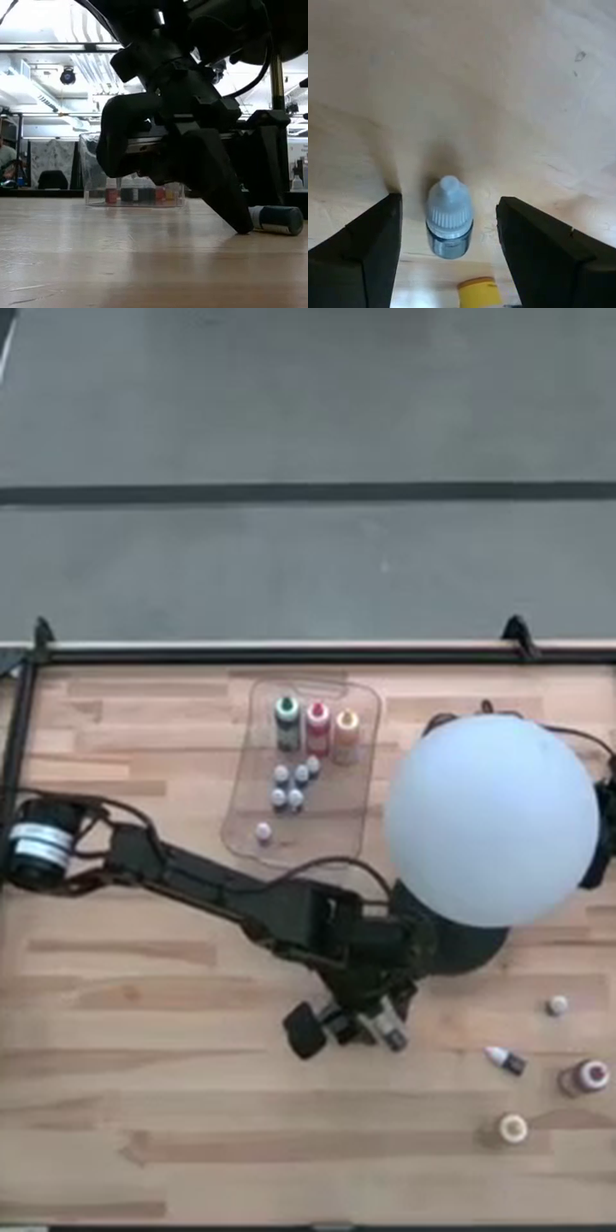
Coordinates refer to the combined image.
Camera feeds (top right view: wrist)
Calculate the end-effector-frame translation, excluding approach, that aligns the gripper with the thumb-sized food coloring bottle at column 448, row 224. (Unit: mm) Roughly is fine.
I'd say 2 millimeters left and 3 millimeters down.

